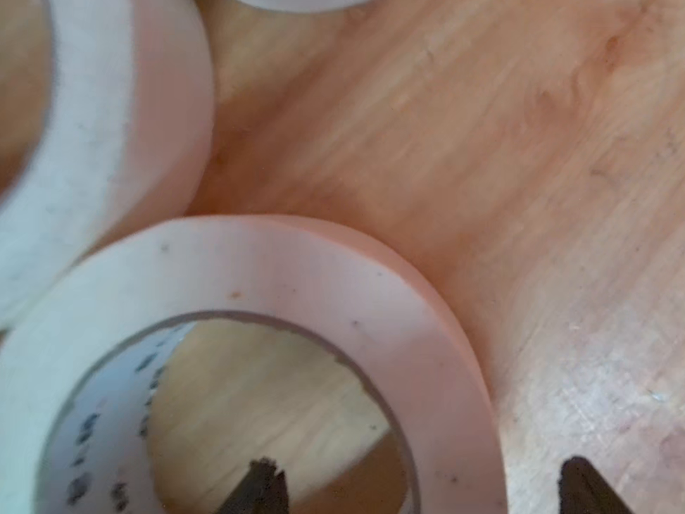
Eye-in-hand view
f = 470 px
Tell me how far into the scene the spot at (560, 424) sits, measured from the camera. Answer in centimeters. 12.5 cm
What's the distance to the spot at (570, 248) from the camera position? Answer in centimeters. 12.1 cm
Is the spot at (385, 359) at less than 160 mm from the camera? yes
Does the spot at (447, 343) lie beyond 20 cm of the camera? no
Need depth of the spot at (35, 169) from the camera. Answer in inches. 4.3 in
